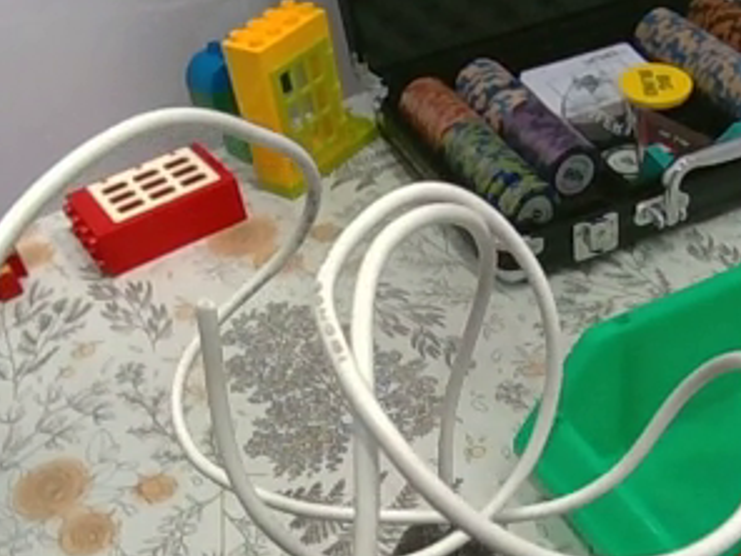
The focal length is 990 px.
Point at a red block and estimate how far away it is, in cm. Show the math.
Position in the image: (178, 199)
Endpoints: (80, 240), (230, 175)
Apparent size = sqrt((230 - 80)^2 + (240 - 175)^2) = 163 px
Physical size: about 10.2 cm
Distance from the camera = focal length * physical size / apparent size = 990 * 10.2 / 163 = 62.0 cm
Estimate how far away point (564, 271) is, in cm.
58.2
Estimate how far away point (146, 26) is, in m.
0.705
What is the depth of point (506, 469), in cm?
47.8
